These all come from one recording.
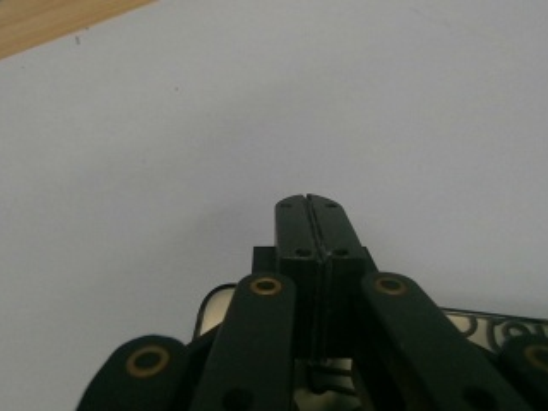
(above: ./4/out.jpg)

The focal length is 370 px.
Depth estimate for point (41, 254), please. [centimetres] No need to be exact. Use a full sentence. Point (41, 254) appears at a camera distance of 13 centimeters.
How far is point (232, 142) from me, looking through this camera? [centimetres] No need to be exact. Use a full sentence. Looking through the camera, point (232, 142) is about 15 centimeters away.
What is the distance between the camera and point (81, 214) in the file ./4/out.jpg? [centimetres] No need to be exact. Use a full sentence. Point (81, 214) in the file ./4/out.jpg has a depth from the camera of 14 centimeters.
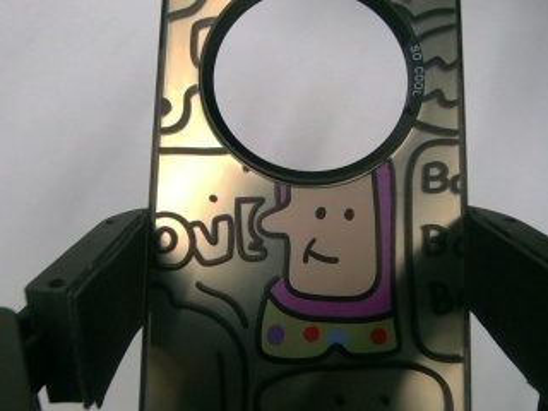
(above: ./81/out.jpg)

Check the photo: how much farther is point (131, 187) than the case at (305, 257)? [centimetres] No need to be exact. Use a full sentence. Along the viewing axis, point (131, 187) lies beyond the case at (305, 257) by 12 centimeters.
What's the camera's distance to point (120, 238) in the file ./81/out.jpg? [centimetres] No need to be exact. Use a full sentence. The camera depth at point (120, 238) in the file ./81/out.jpg is 7 centimeters.
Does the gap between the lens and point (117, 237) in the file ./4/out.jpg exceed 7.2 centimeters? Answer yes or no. Yes.
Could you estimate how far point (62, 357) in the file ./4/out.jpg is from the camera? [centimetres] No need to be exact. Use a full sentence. The range from the camera to point (62, 357) in the file ./4/out.jpg is 11 centimeters.
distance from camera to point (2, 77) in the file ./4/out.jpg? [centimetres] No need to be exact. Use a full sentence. The camera sees point (2, 77) in the file ./4/out.jpg at a depth of 18 centimeters.
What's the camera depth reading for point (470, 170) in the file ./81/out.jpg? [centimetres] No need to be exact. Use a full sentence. The camera depth at point (470, 170) in the file ./81/out.jpg is 21 centimeters.
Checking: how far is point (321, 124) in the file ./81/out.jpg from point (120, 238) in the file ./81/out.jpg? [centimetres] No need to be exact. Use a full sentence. The actual distance between point (321, 124) in the file ./81/out.jpg and point (120, 238) in the file ./81/out.jpg is close to 16 centimeters.
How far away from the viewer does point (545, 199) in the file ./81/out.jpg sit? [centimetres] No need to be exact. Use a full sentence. Point (545, 199) in the file ./81/out.jpg has a depth from the camera of 20 centimeters.
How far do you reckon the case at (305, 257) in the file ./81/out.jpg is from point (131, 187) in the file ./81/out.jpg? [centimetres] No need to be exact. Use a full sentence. The estimated distance from point (131, 187) in the file ./81/out.jpg to the case at (305, 257) in the file ./81/out.jpg is 14 centimeters.
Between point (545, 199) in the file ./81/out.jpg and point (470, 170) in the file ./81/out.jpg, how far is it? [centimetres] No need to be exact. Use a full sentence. A straight line from point (470, 170) in the file ./81/out.jpg to point (545, 199) in the file ./81/out.jpg would be 4 centimeters long.
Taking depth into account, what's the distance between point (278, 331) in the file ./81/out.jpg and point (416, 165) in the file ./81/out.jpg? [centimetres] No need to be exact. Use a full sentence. A string stretched from point (278, 331) in the file ./81/out.jpg to point (416, 165) in the file ./81/out.jpg would measure 5 centimeters.
